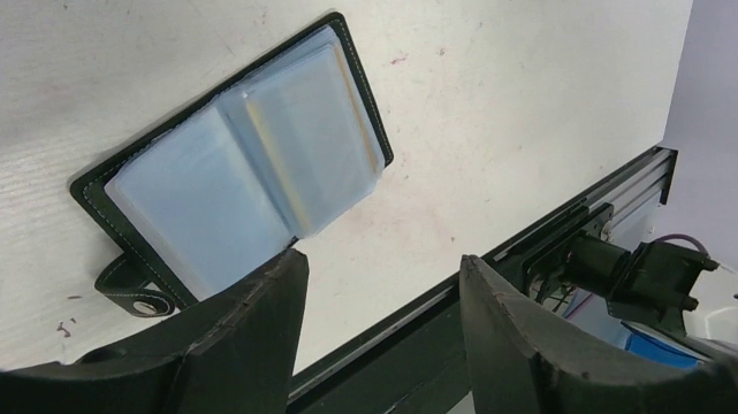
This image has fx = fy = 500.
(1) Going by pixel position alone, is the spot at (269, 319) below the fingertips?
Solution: Yes
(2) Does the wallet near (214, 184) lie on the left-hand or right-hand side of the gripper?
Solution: Left
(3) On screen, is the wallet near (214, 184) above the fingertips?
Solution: Yes
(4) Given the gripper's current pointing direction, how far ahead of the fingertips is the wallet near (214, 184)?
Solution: About 8.2 cm
